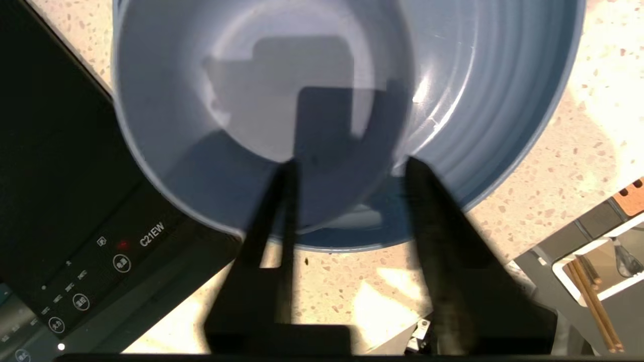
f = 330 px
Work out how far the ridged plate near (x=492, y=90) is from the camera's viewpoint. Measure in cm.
14.5
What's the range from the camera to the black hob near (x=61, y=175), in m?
0.216
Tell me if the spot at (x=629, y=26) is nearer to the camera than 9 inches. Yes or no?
yes
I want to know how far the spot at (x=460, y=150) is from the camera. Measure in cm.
15.2
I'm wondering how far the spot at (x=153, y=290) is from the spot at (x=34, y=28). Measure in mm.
181
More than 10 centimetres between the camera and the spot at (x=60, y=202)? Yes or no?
yes
